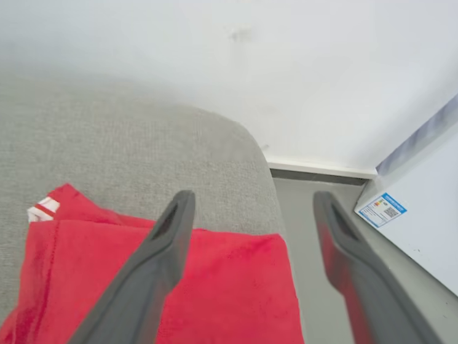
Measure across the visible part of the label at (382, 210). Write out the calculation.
Physical span: about 8.3 cm
Endpoints: (368, 220), (396, 201)
Span in the image = sqrt((396 - 368)^2 + (220 - 201)^2) = 34 px
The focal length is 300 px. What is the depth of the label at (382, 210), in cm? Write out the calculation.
Distance = focal length * physical span / span in the image = 300 * 8.3 / 34 = 73.2 cm
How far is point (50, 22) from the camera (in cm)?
42.0
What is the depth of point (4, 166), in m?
0.257
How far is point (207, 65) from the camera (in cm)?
50.2
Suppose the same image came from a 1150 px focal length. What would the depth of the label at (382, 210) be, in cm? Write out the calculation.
Distance = focal length * physical span / span in the image = 1150 * 8.3 / 34 = 280.7 cm
